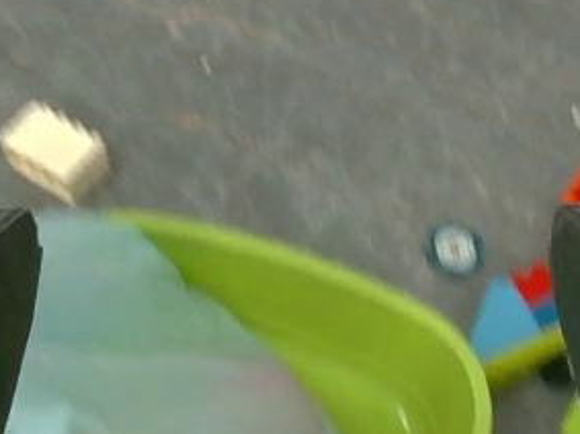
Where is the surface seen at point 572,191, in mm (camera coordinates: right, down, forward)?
(188, -18, 585)

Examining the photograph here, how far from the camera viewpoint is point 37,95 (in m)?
0.682

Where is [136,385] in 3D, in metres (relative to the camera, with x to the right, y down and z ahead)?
(-0.066, 0.072, 0.392)

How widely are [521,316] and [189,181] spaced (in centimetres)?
24.8

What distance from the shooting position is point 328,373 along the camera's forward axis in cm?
55.9

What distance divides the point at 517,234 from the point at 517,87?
0.132 metres

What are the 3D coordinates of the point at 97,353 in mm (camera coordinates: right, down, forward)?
(-86, 60, 405)

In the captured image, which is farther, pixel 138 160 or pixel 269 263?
pixel 138 160

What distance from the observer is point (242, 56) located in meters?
0.699

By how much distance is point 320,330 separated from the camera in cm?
54.9

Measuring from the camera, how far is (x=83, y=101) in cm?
67.7

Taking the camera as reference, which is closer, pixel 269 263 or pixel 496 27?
pixel 269 263

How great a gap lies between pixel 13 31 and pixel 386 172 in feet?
1.080

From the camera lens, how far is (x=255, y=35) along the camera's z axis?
0.709 meters

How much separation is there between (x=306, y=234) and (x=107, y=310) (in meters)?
0.199

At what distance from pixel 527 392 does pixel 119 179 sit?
31.2 centimetres

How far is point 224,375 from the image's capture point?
17.34 inches

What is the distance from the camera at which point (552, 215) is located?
2.023 feet

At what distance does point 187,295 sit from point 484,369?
179 millimetres

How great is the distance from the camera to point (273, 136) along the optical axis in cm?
65.6
